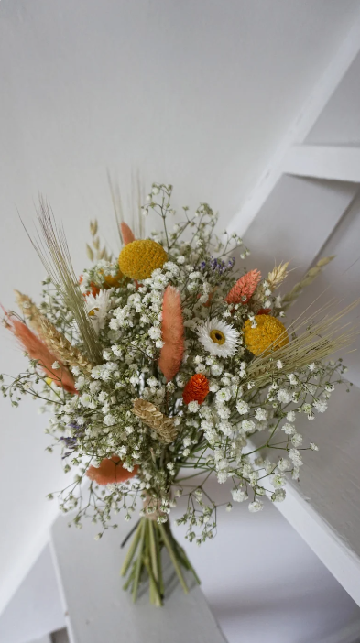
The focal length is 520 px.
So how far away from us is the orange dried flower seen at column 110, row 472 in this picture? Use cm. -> 44.2
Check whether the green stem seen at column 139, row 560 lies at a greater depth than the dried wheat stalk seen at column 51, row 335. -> Yep.
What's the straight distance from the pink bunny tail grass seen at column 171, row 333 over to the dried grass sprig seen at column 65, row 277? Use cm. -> 8.9
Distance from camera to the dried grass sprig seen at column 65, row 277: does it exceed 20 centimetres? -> Yep.
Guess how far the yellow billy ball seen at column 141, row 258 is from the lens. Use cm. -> 42.5
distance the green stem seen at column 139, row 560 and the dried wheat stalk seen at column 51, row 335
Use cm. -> 30.3
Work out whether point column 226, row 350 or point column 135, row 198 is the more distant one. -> point column 135, row 198
